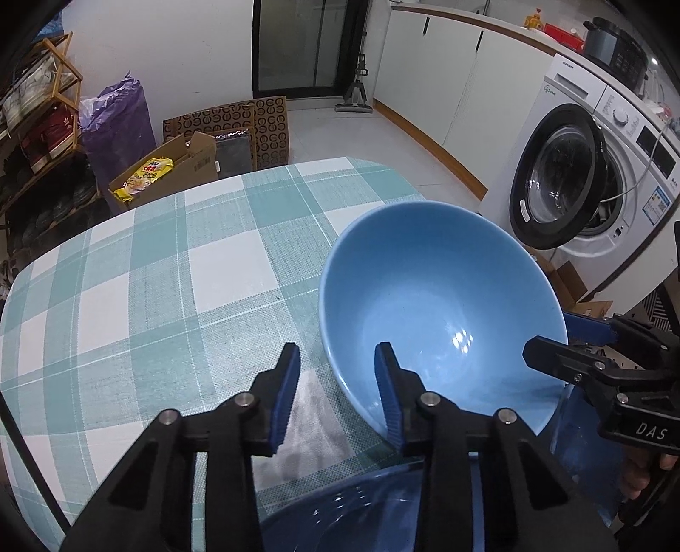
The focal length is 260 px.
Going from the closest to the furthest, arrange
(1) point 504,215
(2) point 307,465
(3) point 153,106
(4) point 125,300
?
(2) point 307,465 → (4) point 125,300 → (3) point 153,106 → (1) point 504,215

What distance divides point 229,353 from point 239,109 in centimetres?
96.7

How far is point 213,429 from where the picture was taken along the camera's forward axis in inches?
2.39

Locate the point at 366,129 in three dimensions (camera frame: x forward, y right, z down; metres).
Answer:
(1.395, 0.176, -0.930)

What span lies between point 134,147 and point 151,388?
0.79 meters

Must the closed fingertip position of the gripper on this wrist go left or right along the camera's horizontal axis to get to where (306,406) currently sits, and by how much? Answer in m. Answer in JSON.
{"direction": "left", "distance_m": 0.023}

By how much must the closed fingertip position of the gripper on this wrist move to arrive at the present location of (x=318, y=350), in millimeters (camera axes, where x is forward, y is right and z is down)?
(66, -15, 19)

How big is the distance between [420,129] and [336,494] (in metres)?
1.66

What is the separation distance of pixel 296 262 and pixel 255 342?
0.276 feet

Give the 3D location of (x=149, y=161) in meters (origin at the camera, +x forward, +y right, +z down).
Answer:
(0.561, -0.560, -0.356)

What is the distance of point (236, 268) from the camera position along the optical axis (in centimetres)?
22.8

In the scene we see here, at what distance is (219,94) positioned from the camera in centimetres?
72.1

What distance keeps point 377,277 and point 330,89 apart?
1833 millimetres

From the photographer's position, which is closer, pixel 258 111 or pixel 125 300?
pixel 125 300

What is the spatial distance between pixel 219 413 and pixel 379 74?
79.52 inches

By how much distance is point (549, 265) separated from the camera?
731 mm

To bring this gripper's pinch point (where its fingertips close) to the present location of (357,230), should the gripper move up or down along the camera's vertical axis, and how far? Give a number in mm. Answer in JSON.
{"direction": "up", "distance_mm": 65}

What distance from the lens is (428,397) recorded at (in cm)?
7.7

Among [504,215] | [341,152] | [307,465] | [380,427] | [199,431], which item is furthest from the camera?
[341,152]

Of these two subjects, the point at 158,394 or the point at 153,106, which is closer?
the point at 158,394

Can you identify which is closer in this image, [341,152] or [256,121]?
[256,121]

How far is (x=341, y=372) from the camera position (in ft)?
0.34

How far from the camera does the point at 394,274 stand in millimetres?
202

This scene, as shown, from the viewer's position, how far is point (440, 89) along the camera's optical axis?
1.03 metres

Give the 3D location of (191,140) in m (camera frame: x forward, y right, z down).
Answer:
(0.682, -0.494, -0.476)

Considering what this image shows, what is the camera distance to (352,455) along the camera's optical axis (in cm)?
15.4

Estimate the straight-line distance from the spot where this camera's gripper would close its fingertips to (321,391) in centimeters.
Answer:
6.8
